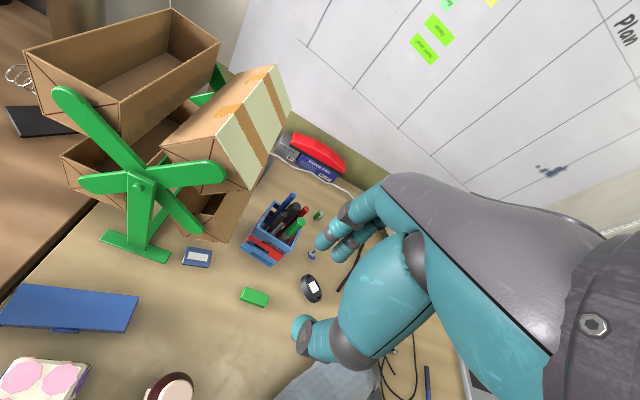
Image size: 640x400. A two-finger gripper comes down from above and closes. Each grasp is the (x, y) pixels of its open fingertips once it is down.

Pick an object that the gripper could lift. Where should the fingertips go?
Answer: [[297, 298], [320, 281]]

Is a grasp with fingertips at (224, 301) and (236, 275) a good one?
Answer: No

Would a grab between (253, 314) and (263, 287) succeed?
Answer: Yes

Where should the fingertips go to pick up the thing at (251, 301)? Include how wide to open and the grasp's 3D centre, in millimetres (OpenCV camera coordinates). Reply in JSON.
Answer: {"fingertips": [[249, 311], [257, 286]], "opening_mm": 43, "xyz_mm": [-114, 169, 406]}

